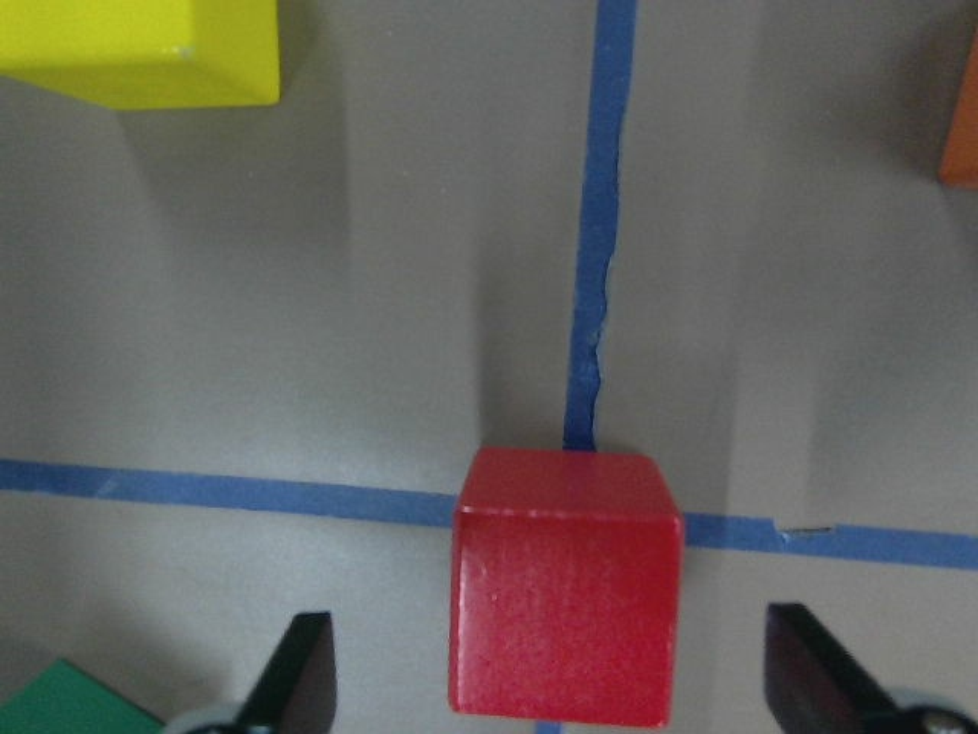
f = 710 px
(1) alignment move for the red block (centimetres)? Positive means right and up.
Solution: [0, 2]
